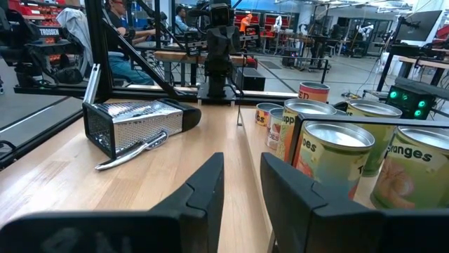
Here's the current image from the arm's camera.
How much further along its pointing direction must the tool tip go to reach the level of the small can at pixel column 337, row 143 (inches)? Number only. 3.8
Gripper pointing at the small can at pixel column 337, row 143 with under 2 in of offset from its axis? no
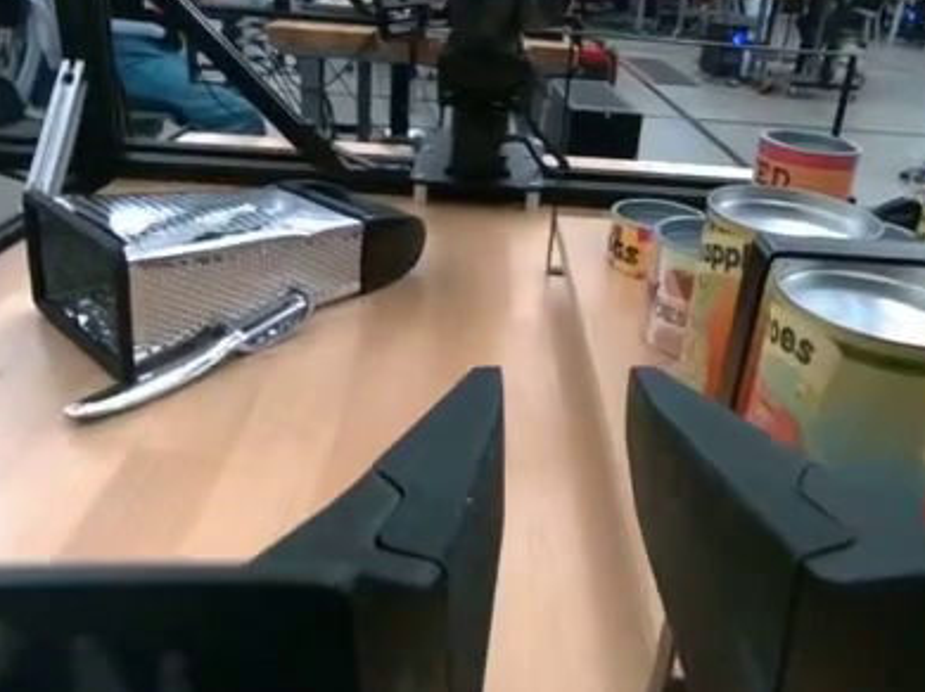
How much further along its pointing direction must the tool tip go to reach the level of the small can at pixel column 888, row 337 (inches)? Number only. 3.8
